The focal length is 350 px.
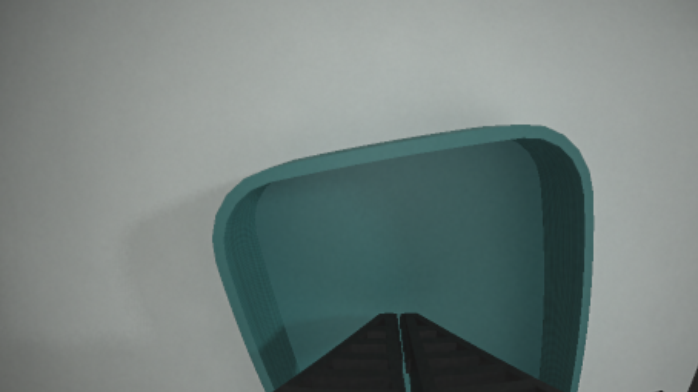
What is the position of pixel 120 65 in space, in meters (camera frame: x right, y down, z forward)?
(-0.095, -0.055, 0.116)

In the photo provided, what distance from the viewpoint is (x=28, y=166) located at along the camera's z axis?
0.126 metres

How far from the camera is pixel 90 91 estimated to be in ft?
0.388

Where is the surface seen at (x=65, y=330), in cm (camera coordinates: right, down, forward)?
(-16.5, 7.3, 14.2)

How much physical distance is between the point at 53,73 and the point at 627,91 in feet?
0.846

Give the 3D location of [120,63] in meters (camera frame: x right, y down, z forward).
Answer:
(-0.095, -0.056, 0.116)

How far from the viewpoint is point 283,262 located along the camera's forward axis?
12.3cm

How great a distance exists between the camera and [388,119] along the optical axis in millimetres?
115

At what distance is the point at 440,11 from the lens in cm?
10.8

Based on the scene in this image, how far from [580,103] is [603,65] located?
0.022 metres

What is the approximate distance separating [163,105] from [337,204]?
0.256ft

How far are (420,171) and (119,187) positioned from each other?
0.399ft

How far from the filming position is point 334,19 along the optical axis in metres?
0.110

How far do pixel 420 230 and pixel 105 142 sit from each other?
0.134 metres

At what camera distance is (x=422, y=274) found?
4.77 inches

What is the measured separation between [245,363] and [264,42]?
130 mm

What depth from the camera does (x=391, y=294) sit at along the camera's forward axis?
0.404 feet

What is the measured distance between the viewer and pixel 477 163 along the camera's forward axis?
113 millimetres
